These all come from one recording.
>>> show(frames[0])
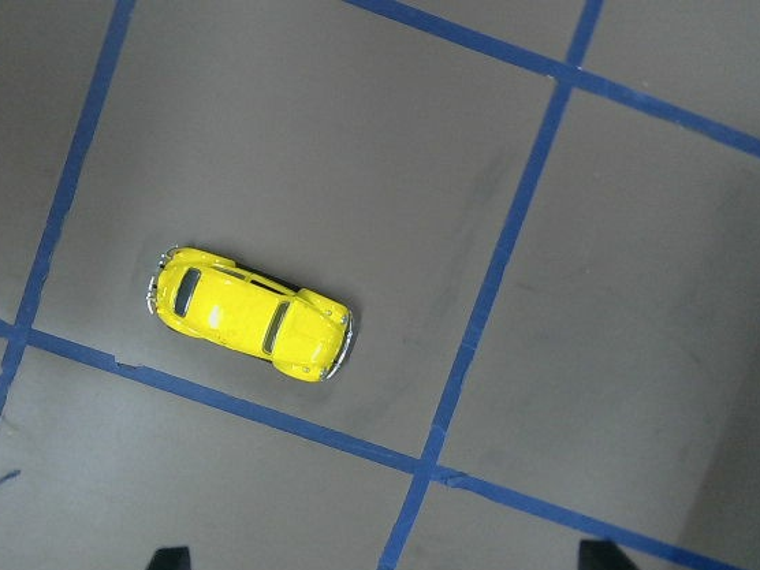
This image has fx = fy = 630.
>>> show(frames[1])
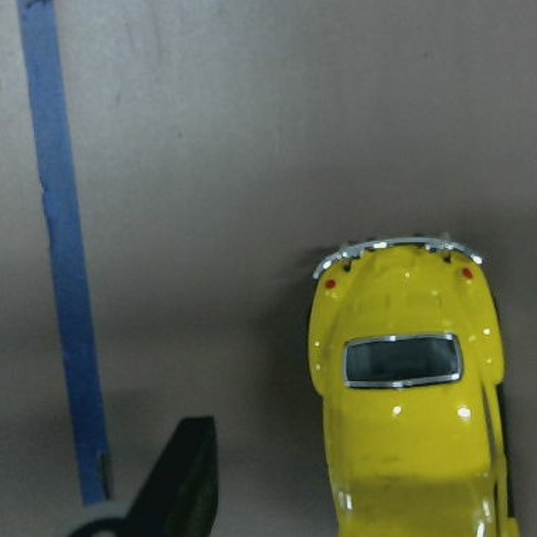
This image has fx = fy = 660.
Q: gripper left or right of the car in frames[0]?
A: right
